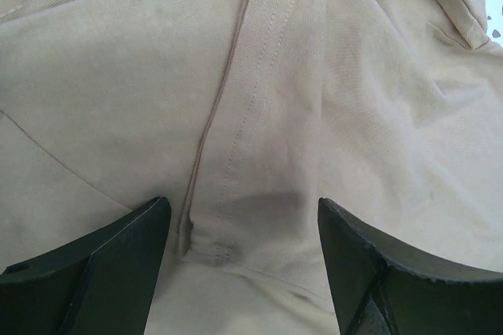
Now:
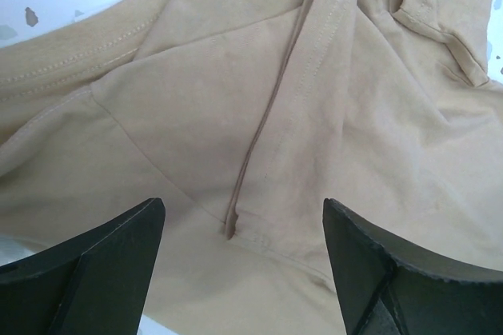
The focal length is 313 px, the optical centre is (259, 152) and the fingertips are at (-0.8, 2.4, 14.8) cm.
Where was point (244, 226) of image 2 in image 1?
[202, 237]
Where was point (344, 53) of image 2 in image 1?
[317, 6]
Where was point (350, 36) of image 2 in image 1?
out of view
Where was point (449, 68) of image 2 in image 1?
[441, 29]
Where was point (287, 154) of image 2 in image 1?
[253, 141]
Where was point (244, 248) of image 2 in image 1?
[204, 265]
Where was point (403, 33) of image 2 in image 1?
out of view
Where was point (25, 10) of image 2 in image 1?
out of view
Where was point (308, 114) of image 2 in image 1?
[276, 89]
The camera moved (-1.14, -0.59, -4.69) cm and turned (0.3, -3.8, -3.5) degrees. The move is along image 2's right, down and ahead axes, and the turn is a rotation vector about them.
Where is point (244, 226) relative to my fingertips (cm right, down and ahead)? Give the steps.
Match in image 1: (202, 237)
Lens distortion: small
With the camera's turn undone = (202, 237) rotated by (-0.3, 3.8, 3.5) degrees = (218, 235)
Parallax in x = 218 - 244 = -26 px
Pixels from centre = 218 - 259 = -41 px
Depth = (focal length · move right - pixels from centre · move ahead) / parallax = (313 · (-1.14) - (-41) · (-4.69)) / (-26) = (-356.82 - 192.29) / (-26) = -549.11 / (-26) = 21.1 cm
Right of the camera = (x - centre x) · depth / focal length = (244 - 259) · 21.1 / 313 = -1.0 cm
Down from the camera = (y - centre y) · depth / focal length = (226 - 152) · 21.1 / 313 = 5.0 cm
Offset = (right, down, depth) - fingertips = (-1.0, 5.0, 21.1) - (-0.8, 2.4, 14.8) = (-0.2, 2.6, 6.3) cm
Between the fingers? no
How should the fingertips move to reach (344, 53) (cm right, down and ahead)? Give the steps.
Match in image 1: (317, 6)
Lens distortion: small
With the camera's turn undone = (317, 6) rotated by (-0.3, 3.8, 3.5) degrees = (348, 10)
Parallax in y = 10 - 53 = -43 px
Pixels from centre = 10 - 152 = -142 px
Depth = (focal length · move down - pixels from centre · move ahead) / parallax = (313 · (-0.59) - (-142) · (-4.69)) / (-43) = (-184.67 - 665.98) / (-43) = -850.65 / (-43) = 19.8 cm
Right of the camera = (x - centre x) · depth / focal length = (344 - 259) · 19.8 / 313 = 5.4 cm
Down from the camera = (y - centre y) · depth / focal length = (53 - 152) · 19.8 / 313 = -6.3 cm
Offset = (right, down, depth) - fingertips = (5.4, -6.3, 19.8) - (-0.8, 2.4, 14.8) = (6.2, -8.7, 5.0) cm
Between the fingers? no
